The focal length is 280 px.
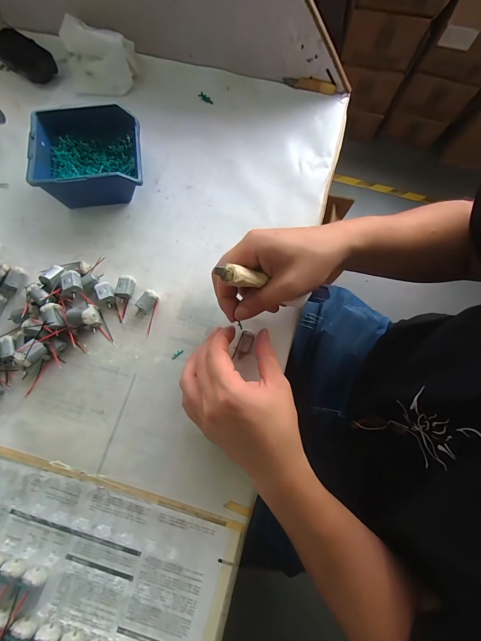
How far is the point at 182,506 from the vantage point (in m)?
0.282

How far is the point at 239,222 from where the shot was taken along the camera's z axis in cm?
37.3

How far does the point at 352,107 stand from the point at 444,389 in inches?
58.40

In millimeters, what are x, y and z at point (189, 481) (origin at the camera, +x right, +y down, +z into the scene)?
(-53, 165, 288)

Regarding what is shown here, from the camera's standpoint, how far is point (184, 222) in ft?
1.221

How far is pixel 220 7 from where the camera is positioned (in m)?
0.377

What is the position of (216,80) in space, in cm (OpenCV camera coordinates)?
(-3.7, -37.6, 43.8)

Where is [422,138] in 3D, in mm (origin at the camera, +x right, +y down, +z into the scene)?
(871, -871, 1340)

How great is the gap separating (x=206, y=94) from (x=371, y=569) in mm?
617

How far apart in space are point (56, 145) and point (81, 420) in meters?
0.342

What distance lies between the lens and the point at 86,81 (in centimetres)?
43.4

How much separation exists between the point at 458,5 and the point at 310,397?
1406 mm

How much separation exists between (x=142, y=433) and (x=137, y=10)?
1.894 feet

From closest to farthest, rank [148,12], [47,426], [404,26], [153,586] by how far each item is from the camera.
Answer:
1. [153,586]
2. [47,426]
3. [148,12]
4. [404,26]

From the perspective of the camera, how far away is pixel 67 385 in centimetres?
31.5

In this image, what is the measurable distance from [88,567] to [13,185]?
469 millimetres

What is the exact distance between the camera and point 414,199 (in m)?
1.345

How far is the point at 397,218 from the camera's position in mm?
301

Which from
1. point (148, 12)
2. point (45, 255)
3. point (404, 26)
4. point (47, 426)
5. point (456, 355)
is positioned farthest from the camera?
point (404, 26)

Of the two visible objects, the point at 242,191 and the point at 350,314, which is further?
the point at 350,314

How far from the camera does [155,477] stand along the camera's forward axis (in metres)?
0.287

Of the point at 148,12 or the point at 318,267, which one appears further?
the point at 148,12

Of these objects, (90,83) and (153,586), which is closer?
(153,586)
